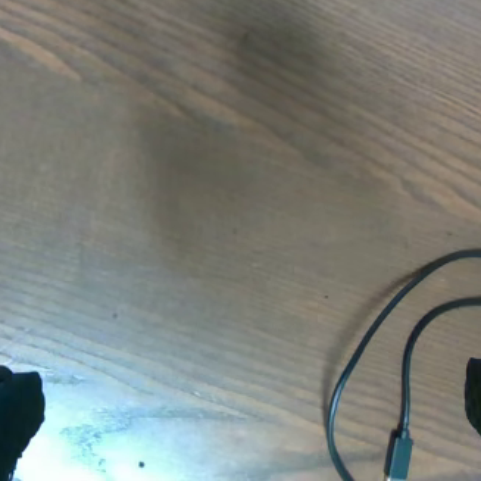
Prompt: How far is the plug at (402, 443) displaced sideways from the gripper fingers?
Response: 10.6 cm right

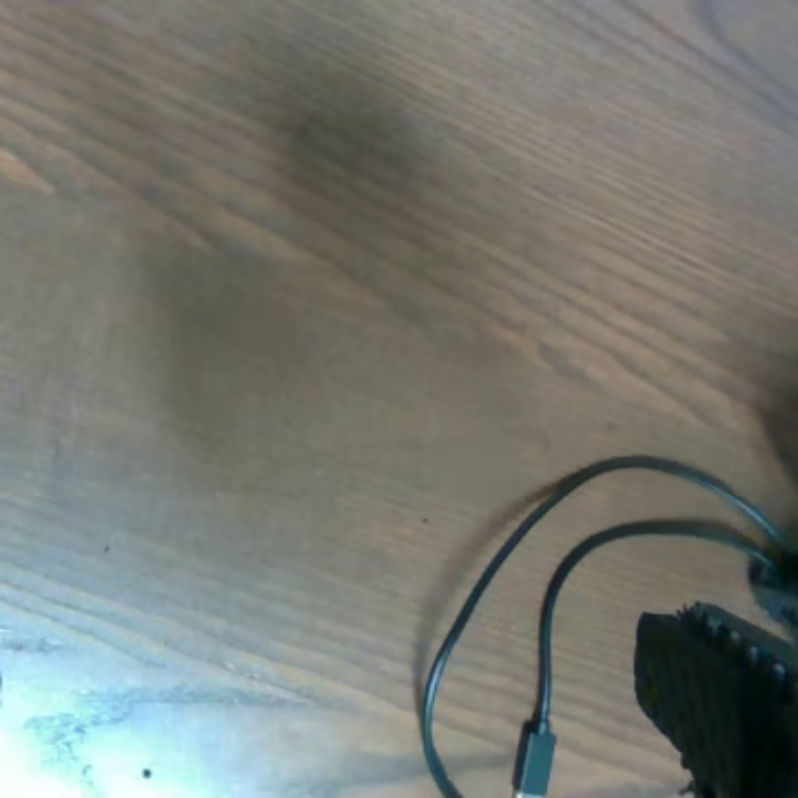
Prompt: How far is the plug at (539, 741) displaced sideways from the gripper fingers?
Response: 10.7 cm right

